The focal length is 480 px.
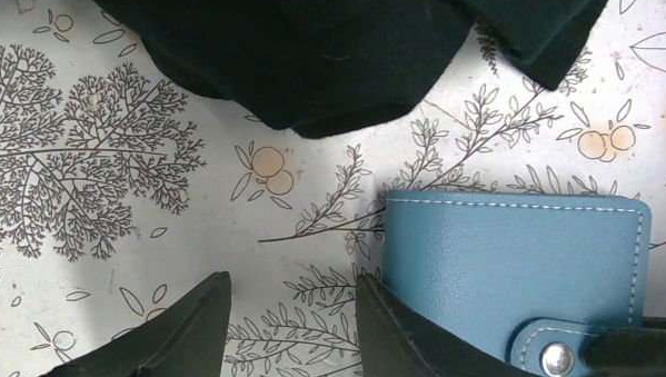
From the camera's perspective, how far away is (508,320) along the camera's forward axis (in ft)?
0.440

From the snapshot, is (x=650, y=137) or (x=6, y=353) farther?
(x=650, y=137)

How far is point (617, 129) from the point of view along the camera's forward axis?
0.162m

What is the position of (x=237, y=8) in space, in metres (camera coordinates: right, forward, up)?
(-0.019, 0.098, 0.036)

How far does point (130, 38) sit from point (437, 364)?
131 millimetres

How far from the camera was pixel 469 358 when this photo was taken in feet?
0.269

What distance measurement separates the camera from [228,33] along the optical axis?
0.324 feet

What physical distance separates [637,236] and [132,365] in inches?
5.28

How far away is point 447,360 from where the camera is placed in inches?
3.14

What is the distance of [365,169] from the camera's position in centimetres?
15.4

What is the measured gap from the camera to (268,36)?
97 mm

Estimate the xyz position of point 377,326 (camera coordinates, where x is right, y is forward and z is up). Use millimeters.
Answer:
(10, 110, -32)

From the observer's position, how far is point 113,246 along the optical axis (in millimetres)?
145

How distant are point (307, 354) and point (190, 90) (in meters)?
0.090

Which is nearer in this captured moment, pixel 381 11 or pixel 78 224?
pixel 381 11

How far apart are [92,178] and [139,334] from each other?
2.92 inches

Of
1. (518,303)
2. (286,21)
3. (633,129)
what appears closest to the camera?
(286,21)

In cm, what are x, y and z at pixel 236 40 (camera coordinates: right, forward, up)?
(-2.0, 9.8, 3.0)

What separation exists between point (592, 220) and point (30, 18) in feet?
0.583

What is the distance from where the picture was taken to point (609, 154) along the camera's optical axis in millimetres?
162

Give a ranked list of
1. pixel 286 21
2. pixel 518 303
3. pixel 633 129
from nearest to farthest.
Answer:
pixel 286 21 → pixel 518 303 → pixel 633 129

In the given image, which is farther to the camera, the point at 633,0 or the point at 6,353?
the point at 633,0
